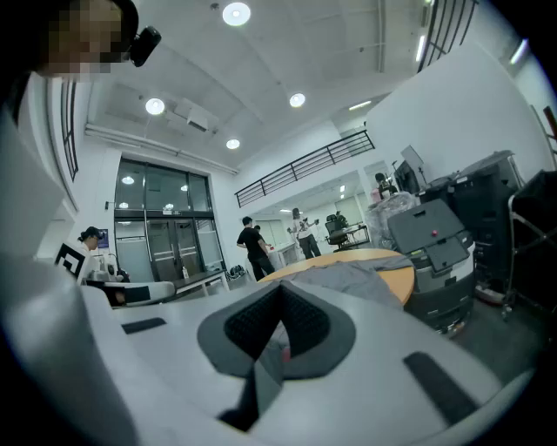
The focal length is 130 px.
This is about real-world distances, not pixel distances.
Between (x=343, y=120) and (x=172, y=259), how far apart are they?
28.126 feet

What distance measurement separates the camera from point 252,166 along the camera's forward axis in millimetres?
5890

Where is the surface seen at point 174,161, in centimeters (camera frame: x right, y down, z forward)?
(-382.5, -204.0, 376.9)

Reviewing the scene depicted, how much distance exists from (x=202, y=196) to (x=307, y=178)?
14.201 feet

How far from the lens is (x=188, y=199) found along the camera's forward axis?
14.466ft

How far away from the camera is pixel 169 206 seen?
3698mm

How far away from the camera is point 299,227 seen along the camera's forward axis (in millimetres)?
3636

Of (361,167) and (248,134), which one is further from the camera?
(248,134)

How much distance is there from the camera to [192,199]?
4604mm

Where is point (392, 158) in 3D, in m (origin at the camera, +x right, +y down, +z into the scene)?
(3.004, -1.620, 2.733)

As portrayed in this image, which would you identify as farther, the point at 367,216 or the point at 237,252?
the point at 237,252

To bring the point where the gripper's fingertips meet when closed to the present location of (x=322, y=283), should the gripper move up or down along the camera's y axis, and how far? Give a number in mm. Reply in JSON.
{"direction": "down", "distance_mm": 282}

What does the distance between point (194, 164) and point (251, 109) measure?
3.087 meters

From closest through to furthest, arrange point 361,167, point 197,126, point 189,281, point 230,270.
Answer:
point 189,281 < point 197,126 < point 361,167 < point 230,270

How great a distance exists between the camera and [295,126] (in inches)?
190.22

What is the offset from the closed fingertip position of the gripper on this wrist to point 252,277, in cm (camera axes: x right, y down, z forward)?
(-68.2, 141.8, 295.6)

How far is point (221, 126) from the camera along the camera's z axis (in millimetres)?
4361

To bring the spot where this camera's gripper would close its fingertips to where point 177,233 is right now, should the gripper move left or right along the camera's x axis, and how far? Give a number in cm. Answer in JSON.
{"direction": "left", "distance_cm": 339.1}

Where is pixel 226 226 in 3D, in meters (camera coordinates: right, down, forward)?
(-2.260, 0.330, 5.280)

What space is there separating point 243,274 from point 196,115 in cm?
559.4

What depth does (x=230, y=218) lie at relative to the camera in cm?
555.7

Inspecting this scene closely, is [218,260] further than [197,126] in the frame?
Yes

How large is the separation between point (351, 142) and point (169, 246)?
7035 mm

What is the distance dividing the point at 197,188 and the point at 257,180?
2559 millimetres

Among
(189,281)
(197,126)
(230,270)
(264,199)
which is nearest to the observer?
(189,281)

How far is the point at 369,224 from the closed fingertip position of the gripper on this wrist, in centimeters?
181.0

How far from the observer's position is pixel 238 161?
6134 millimetres
